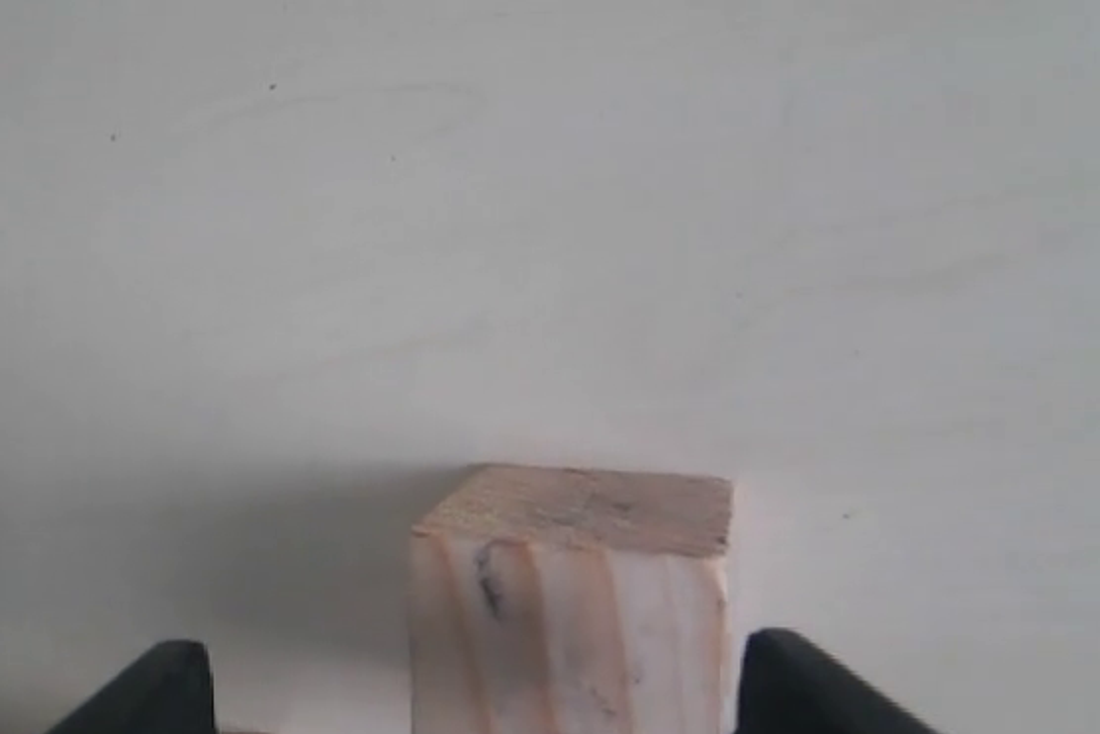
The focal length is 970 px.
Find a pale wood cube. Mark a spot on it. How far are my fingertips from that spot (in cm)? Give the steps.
Where the fingertips would meet: at (477, 710), depth ≈ 12.0 cm
Pale wood cube: at (570, 588), depth ≈ 14.9 cm
Ahead = object depth - fingertip depth = 14.9 - 12.0 = 2.9 cm
Right of the fingertips ≈ 1.5 cm
Down from the fingertips ≈ -1.0 cm
Total distance = √(ahead² + right² + down²) = √(2.9² + 1.5² + (-1.0)²) = 3.4 cm
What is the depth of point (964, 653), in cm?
18.2
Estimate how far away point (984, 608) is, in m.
0.18
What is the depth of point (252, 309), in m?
0.21
